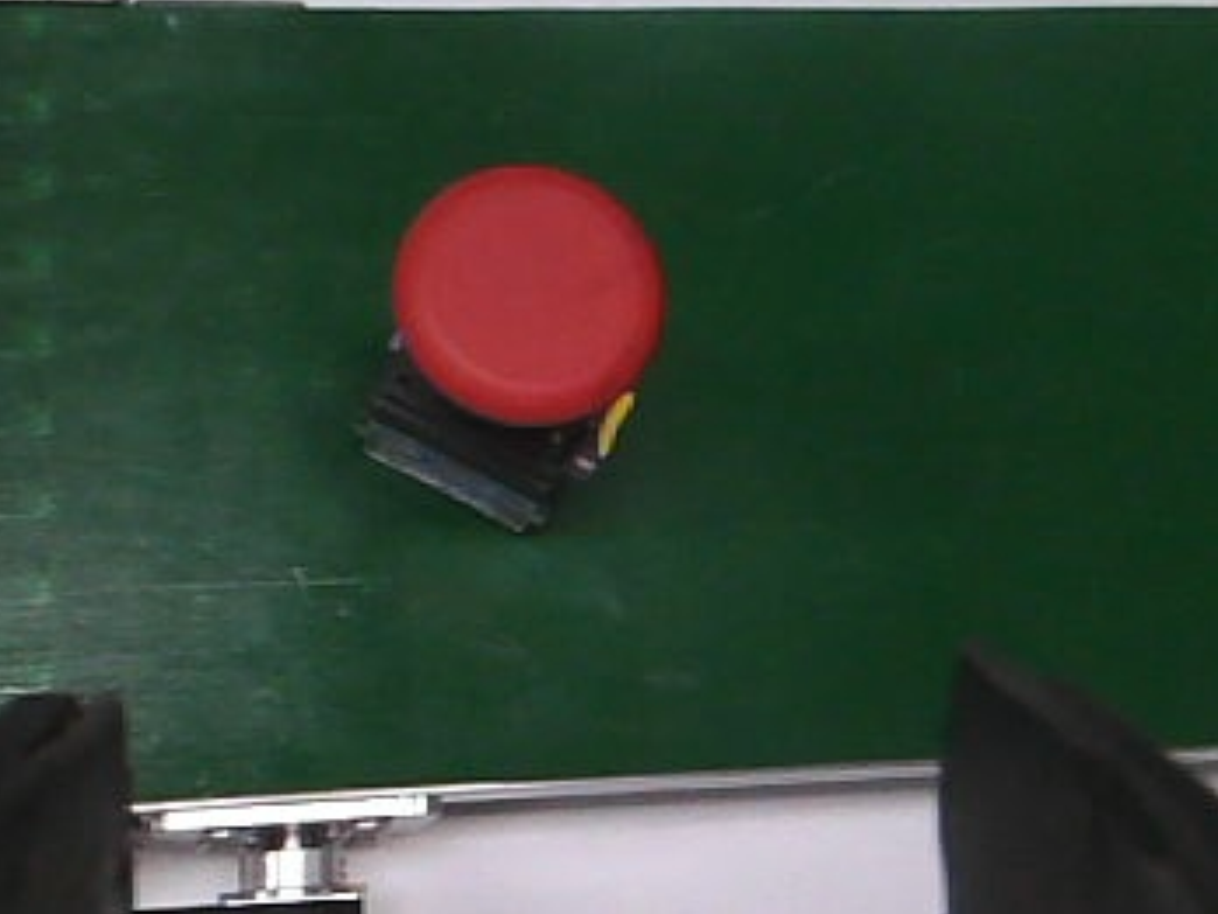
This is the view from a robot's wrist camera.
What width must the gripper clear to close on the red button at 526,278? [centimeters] That'd be about 3.9 cm.
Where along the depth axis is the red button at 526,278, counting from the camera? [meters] It's 0.245 m away.
